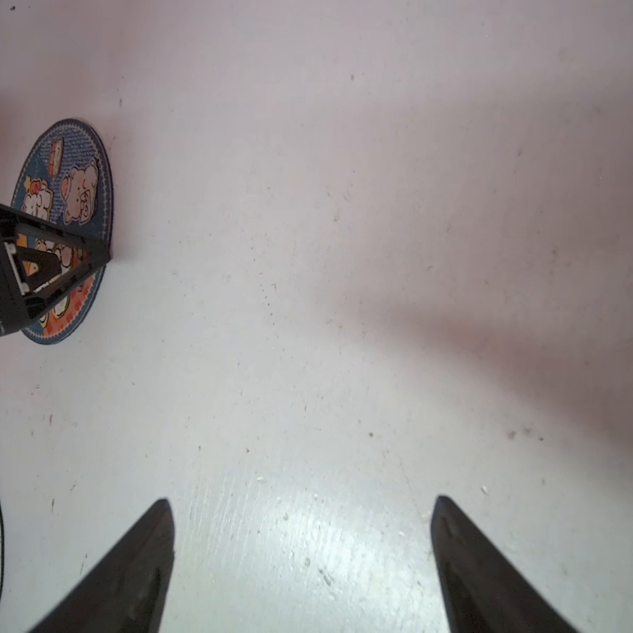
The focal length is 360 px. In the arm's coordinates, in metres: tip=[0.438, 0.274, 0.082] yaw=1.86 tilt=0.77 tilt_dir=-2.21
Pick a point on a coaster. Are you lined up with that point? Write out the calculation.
Coaster: pixel (64, 185)
Where the gripper would land if lowered straight down: (386, 460)
Gap right in the picture: about -0.282 m
Gap up in the picture: about 0.180 m
Picture right, in the arm's axes = (cos(yaw), sin(yaw)) = (cos(1.86), sin(1.86)) = (-0.285, 0.958)
Picture up, in the arm's axes = (-sin(yaw), cos(yaw)) = (-0.958, -0.285)
Move = gap right * picture right + gap up * picture up = -0.282 * (-0.285, 0.958) + 0.180 * (-0.958, -0.285) = (-0.092, -0.321) m
Target = tip + move = (0.438, 0.274) + (-0.092, -0.321) = (0.346, -0.047) m
Length of the move = sqrt((-0.092)^2 + (-0.321)^2) = 0.334 m
Lined up (within 0.02 m)? 0.334 >= 0.02, so no
